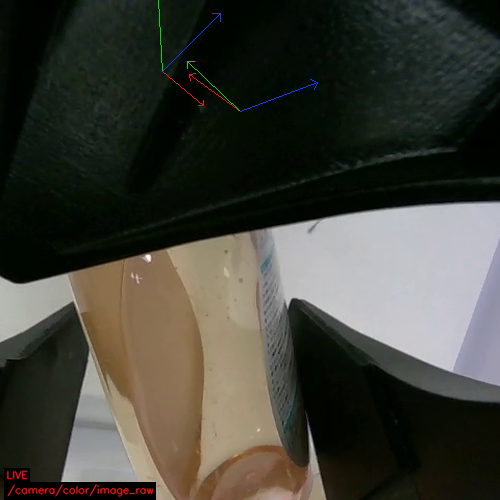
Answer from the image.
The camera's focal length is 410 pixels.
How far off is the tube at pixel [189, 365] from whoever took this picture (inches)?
4.0
